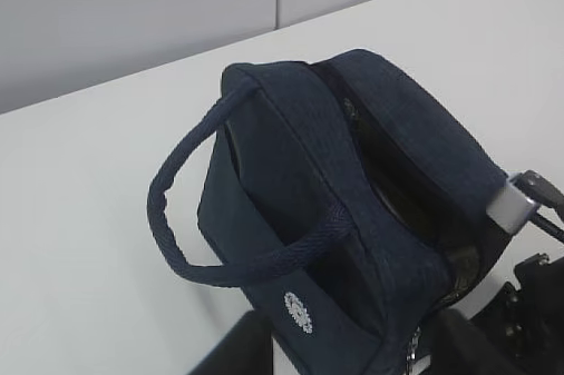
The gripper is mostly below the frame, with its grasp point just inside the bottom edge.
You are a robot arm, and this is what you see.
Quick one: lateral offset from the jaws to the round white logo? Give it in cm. left 3.5
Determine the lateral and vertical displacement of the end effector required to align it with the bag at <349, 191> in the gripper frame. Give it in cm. left 0.1 and down 2.3
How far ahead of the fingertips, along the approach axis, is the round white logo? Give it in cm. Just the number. 21.1
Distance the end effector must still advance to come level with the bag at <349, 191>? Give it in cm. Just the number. 17.8
